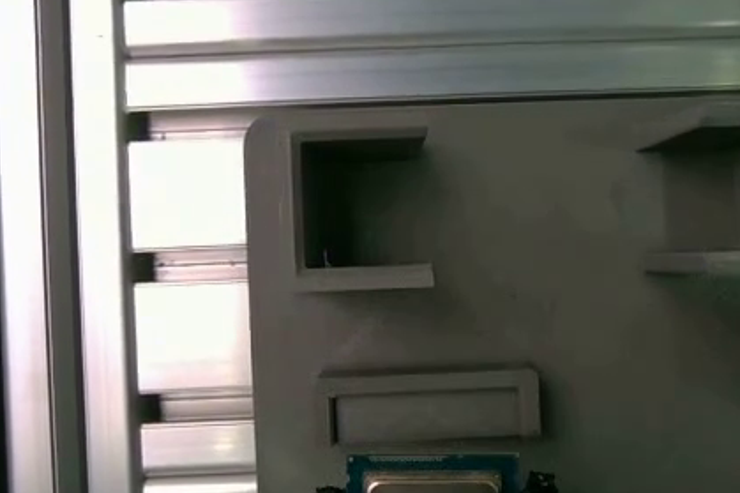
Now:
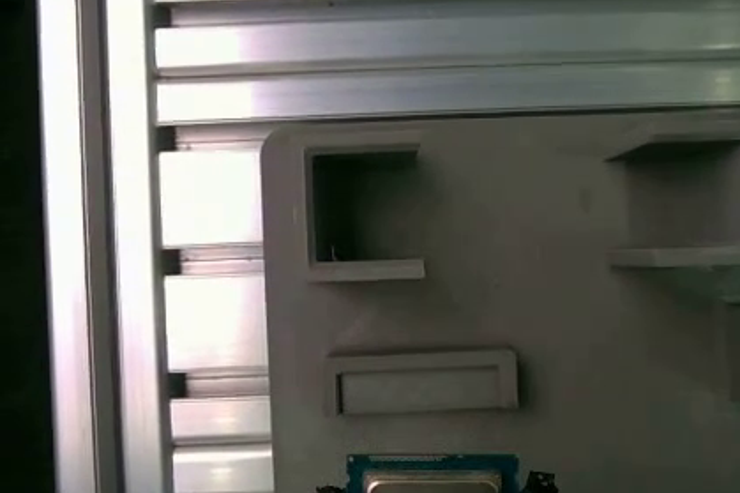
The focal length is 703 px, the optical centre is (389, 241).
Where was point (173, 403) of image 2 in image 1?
[145, 429]
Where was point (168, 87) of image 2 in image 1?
[139, 68]
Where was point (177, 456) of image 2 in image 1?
[148, 489]
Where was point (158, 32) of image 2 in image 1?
[127, 6]
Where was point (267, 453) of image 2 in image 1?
[251, 485]
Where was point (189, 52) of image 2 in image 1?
[164, 28]
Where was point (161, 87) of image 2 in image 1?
[131, 68]
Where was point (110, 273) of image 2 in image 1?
[73, 279]
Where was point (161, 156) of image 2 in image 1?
[131, 146]
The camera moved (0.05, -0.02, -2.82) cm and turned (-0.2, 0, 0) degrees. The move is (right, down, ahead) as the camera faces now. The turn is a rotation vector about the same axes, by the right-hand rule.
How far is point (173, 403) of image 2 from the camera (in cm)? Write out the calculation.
In image 1: (145, 429)
Lens distortion: small
With the camera's turn undone = (145, 429) rotated by (0.2, 0, 0) degrees = (145, 426)
Parallax in x = 145 - 173 = -28 px
Pixels from centre = 145 - 389 = -244 px
Depth = (focal length * move right - pixels from centre * move ahead) / parallax = (703 * 0.05 - (-244) * (-2.82)) / (-28) = (35.15 - 688.08) / (-28) = -652.93 / (-28) = 23.3 cm
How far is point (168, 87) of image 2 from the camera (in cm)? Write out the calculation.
In image 1: (139, 68)
Lens distortion: small
With the camera's turn undone = (139, 68) rotated by (0.2, 0, 0) degrees = (139, 65)
Parallax in x = 139 - 168 = -29 px
Pixels from centre = 139 - 389 = -250 px
Depth = (focal length * move right - pixels from centre * move ahead) / parallax = (703 * 0.05 - (-250) * (-2.82)) / (-29) = (35.15 - 705) / (-29) = -669.85 / (-29) = 23.1 cm
